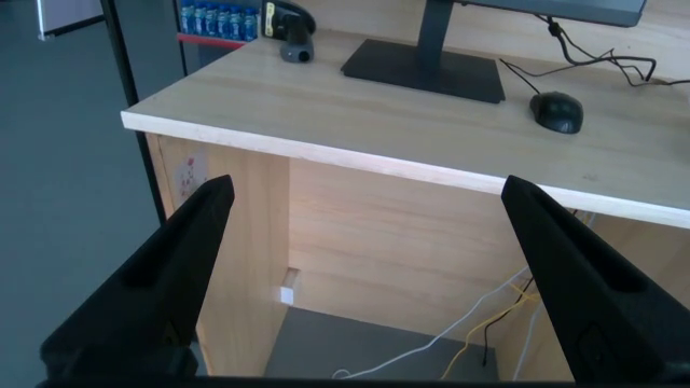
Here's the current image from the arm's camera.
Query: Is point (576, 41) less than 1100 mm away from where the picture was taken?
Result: Yes
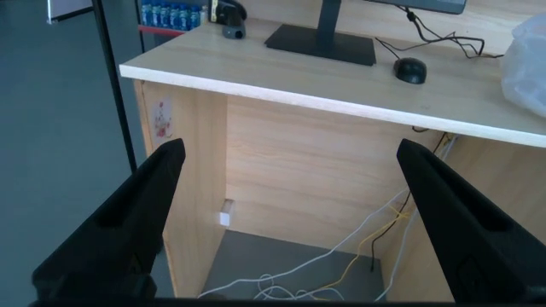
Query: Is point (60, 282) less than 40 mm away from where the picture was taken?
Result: No
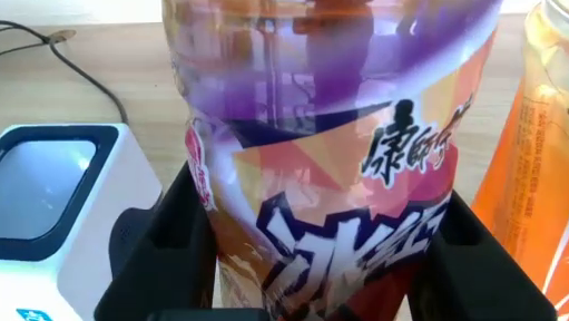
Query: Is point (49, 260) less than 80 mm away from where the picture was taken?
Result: No
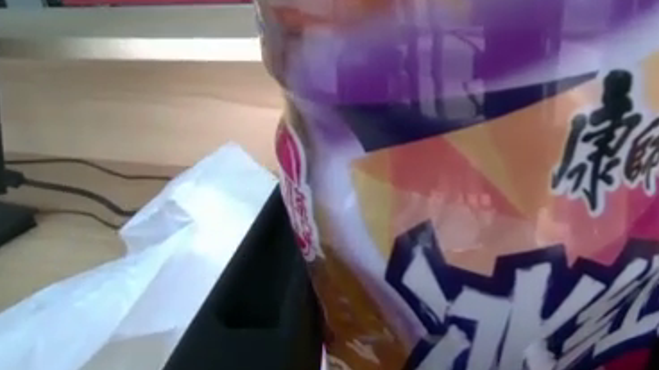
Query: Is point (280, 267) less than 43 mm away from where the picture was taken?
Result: No
